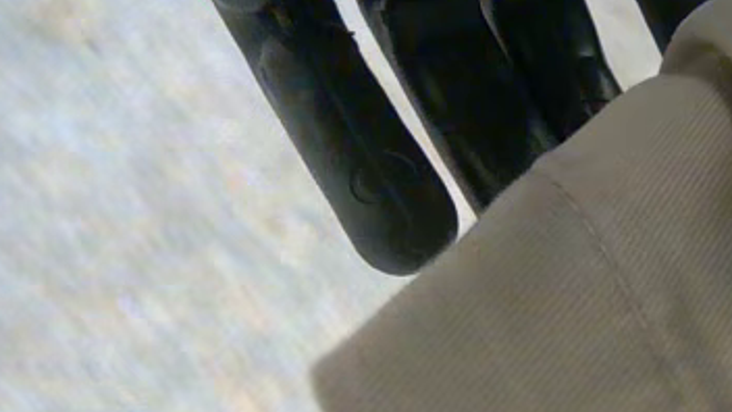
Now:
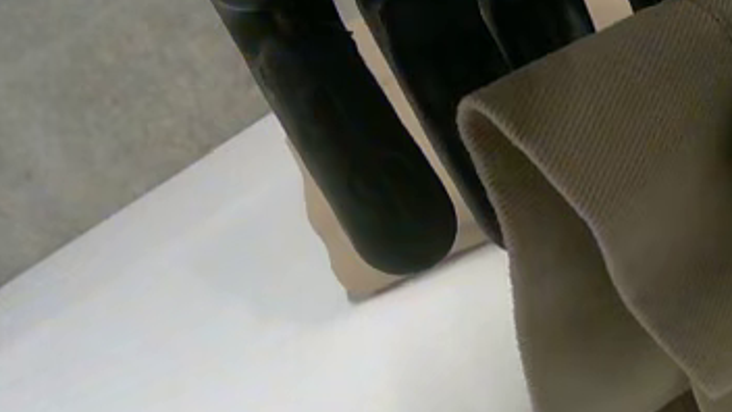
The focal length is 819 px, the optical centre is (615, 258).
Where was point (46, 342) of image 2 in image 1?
out of view
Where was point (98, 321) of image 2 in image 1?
out of view
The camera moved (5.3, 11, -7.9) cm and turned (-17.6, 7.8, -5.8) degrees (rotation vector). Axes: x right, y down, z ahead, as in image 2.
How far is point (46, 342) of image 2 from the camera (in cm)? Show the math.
Same point in image 1: out of view, so can't triangulate
Depth by eye: about 46.5 cm
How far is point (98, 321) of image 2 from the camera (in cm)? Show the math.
Same point in image 1: out of view, so can't triangulate
Depth by eye: about 45.3 cm
